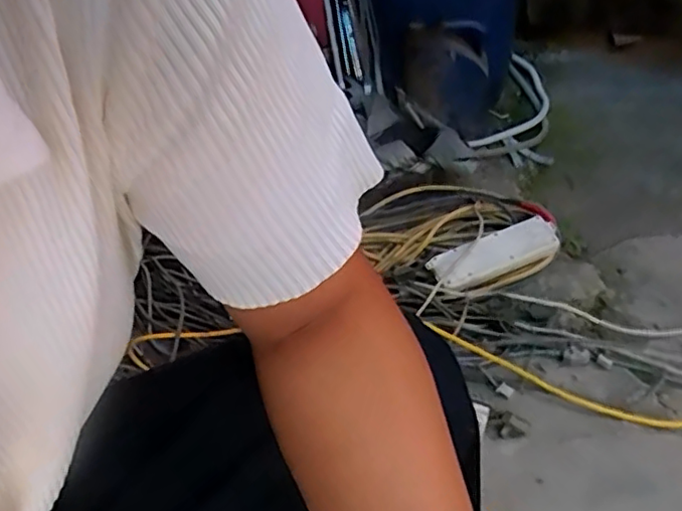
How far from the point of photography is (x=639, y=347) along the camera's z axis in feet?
3.195

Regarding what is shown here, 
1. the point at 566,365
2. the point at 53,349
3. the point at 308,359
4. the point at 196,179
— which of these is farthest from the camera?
the point at 566,365

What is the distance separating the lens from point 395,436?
0.896 ft

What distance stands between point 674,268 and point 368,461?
102.4cm

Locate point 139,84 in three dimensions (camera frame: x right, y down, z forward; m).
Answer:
(-0.061, -0.052, 0.187)

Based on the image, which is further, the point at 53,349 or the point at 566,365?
the point at 566,365

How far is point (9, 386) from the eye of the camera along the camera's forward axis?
198 millimetres

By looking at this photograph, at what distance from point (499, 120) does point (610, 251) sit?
0.546 m

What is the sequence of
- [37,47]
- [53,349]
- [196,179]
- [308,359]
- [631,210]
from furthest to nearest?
[631,210]
[308,359]
[196,179]
[53,349]
[37,47]

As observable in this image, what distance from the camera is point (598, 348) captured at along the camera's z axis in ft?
3.050

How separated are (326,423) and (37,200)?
15.6cm

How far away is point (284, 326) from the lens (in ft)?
0.969

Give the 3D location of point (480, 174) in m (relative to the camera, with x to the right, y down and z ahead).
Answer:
(0.330, -0.192, 1.456)

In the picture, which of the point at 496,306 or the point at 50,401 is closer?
the point at 50,401

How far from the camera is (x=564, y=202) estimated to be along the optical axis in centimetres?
133.5

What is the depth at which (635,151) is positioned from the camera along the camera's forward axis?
1513 mm

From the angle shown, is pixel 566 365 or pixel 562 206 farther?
pixel 562 206

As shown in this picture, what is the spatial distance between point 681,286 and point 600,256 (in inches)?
5.82

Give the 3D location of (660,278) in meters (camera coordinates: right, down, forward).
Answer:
(0.565, 0.040, 1.088)

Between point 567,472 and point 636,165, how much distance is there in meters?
0.909

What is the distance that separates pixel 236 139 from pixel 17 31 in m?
0.086

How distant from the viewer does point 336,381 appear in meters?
0.281

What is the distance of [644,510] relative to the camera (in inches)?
29.02
